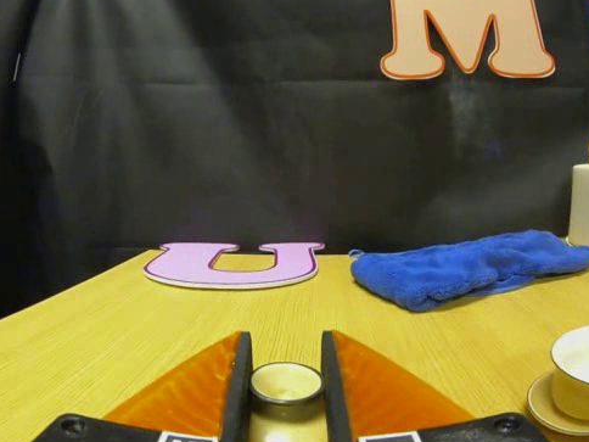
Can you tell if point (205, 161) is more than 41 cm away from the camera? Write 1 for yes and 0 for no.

1

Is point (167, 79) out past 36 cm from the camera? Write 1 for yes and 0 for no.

1

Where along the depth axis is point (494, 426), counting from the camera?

Around 6.8 cm

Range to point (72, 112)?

Around 70.7 cm

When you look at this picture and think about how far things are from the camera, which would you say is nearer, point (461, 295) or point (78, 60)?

Point (461, 295)

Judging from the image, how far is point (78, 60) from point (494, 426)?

Around 93.1 cm

